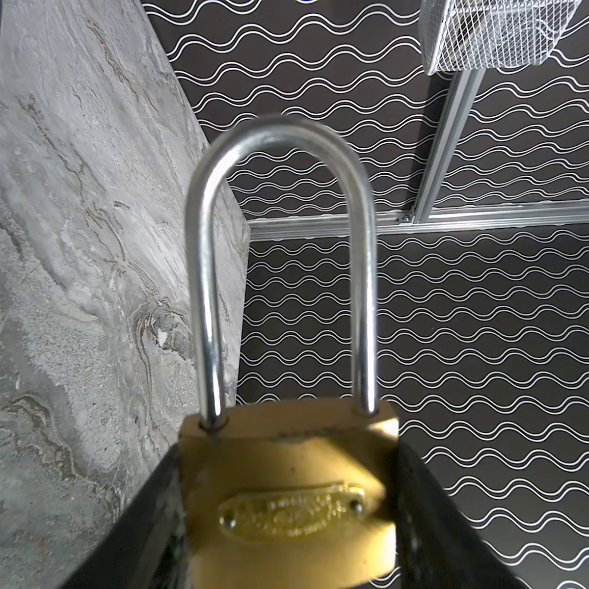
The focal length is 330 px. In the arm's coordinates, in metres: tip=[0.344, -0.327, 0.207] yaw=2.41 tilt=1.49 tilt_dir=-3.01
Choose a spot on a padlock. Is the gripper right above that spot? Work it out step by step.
Padlock: pixel (291, 474)
Going straight down, the gripper lands at: (293, 465)
Gap right in the image ~ -0.010 m
Gap up in the image ~ -0.001 m
Image right, in the arm's axes = (cos(yaw), sin(yaw)) = (cos(2.41), sin(2.41)) = (-0.744, 0.668)
Image up, in the arm's axes = (-sin(yaw), cos(yaw)) = (-0.668, -0.744)
Move = gap right * image right + gap up * image up = -0.010 * (-0.744, 0.668) + (-0.001) * (-0.668, -0.744) = (0.008, -0.006) m
Goal = tip + move = (0.344, -0.327) + (0.008, -0.006) = (0.352, -0.333) m
Distance to move = sqrt(0.008**2 + (-0.006)**2) = 0.010 m
Lined up (within 0.02 m)? 0.010 < 0.02, so yes
